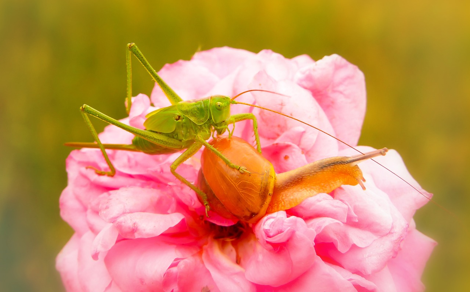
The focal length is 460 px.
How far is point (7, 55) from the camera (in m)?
0.14
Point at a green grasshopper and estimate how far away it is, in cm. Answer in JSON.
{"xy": [172, 126], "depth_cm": 10.2}
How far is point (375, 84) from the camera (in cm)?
12.9
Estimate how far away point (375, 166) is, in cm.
9.6
